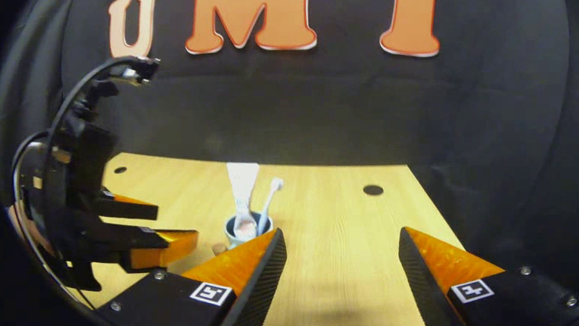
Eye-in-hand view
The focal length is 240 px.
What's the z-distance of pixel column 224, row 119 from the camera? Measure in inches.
about 26.4 inches
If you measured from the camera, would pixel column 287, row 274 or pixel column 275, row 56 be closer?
pixel column 287, row 274
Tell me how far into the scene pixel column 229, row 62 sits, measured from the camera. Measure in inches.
about 22.0 inches
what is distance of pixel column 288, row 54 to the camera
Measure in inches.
about 20.4 inches
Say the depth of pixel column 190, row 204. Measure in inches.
about 22.4 inches
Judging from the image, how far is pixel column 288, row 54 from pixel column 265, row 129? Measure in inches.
about 9.7 inches
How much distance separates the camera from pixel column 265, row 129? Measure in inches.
about 26.2 inches
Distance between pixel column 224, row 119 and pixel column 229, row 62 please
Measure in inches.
about 7.5 inches
